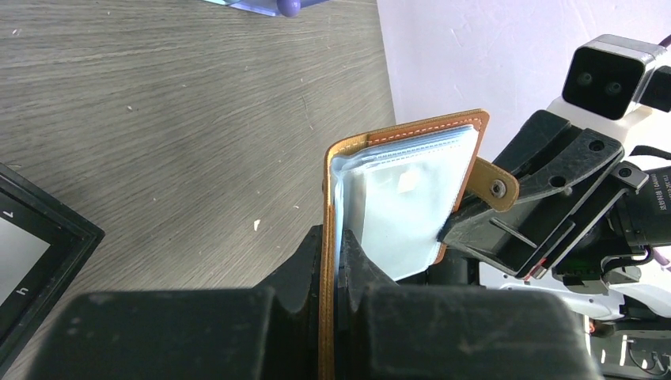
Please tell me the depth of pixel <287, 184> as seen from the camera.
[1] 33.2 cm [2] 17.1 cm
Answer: [1]
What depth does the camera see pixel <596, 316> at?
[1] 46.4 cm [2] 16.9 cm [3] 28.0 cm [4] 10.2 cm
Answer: [1]
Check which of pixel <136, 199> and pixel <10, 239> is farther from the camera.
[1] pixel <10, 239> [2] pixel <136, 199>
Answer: [2]
